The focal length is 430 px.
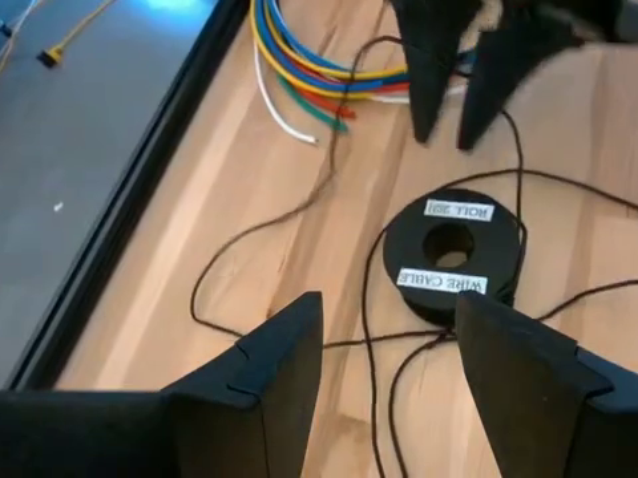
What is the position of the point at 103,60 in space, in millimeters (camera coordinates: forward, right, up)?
(2113, -1030, 855)

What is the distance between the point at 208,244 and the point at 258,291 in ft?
0.192

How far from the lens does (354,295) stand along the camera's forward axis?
256mm

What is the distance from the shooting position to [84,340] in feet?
1.013

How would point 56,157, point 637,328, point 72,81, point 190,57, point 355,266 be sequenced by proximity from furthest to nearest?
point 72,81 > point 56,157 > point 190,57 > point 355,266 > point 637,328

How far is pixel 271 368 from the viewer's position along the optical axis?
67mm

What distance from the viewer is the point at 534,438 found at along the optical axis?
6.7 centimetres

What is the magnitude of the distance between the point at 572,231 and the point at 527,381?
192mm

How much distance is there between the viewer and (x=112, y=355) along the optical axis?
11.64 inches

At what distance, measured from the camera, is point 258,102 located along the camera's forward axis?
36.0cm

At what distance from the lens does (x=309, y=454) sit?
22.5 centimetres

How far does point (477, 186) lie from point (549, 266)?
0.211 feet

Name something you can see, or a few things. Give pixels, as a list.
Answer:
- cord (364, 312)

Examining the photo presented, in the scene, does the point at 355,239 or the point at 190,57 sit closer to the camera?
the point at 355,239

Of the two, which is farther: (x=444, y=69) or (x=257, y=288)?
(x=257, y=288)

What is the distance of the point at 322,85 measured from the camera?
0.330m

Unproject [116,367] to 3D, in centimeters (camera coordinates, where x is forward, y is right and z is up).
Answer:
(29.1, -13.4, -8.5)
